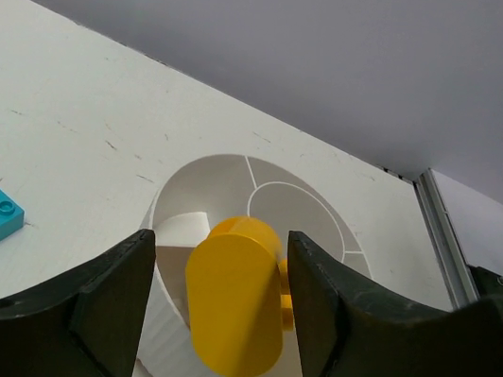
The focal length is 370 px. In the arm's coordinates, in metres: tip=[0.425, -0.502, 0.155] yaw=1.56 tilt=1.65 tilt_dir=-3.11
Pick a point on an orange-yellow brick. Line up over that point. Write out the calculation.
Orange-yellow brick: pixel (235, 296)
Spot straight below the gripper: (179, 292)
Gap right in the image ~ 0.010 m
Gap up in the image ~ -0.021 m
Image right, in the arm's axes = (cos(yaw), sin(yaw)) = (cos(1.56), sin(1.56)) = (0.011, 1.000)
Image up, in the arm's axes = (-sin(yaw), cos(yaw)) = (-1.000, 0.011)
Move = gap right * image right + gap up * image up = 0.010 * (0.011, 1.000) + (-0.021) * (-1.000, 0.011) = (0.021, 0.010) m
Target = tip + move = (0.425, -0.502) + (0.021, 0.010) = (0.446, -0.492) m
Distance to move = sqrt(0.021**2 + 0.010**2) = 0.023 m
Lined up to begin with (within 0.02 m)? 0.023 >= 0.02, so no
